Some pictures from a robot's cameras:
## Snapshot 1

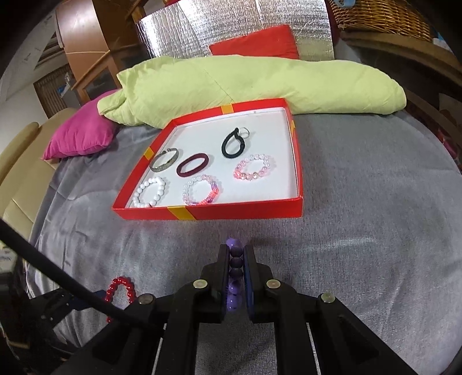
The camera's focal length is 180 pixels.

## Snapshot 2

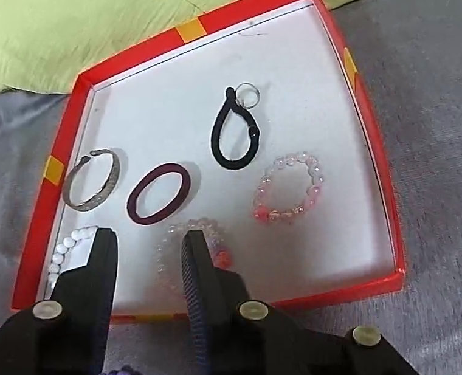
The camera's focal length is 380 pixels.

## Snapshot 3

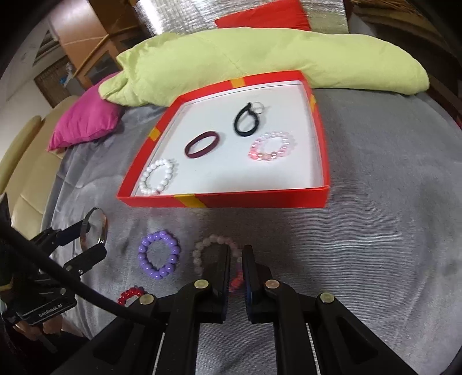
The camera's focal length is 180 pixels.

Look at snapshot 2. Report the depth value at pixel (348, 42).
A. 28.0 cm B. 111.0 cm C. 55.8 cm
A

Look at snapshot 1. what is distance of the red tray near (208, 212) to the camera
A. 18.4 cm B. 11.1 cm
A

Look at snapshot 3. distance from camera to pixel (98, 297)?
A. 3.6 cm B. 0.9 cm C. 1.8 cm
A

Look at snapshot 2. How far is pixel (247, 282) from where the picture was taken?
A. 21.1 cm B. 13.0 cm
A

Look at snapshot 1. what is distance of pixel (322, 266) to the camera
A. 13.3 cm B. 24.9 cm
A

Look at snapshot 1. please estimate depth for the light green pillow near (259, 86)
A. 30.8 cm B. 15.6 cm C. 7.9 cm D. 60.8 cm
A

